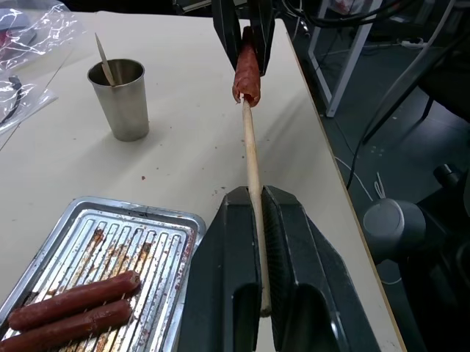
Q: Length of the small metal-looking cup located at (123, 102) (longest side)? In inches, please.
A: It's about 3.9 inches long.
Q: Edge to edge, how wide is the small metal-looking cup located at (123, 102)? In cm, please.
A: 5.6 centimeters wide.
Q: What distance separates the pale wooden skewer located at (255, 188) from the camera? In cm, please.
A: Looks like 9.6 centimeters.
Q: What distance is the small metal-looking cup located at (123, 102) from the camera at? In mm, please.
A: Approximately 335 millimeters.
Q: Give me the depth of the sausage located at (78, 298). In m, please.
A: About 0.220 meters.
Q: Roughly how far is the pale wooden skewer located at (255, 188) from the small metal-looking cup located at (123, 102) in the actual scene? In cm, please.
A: 28.9 centimeters or so.
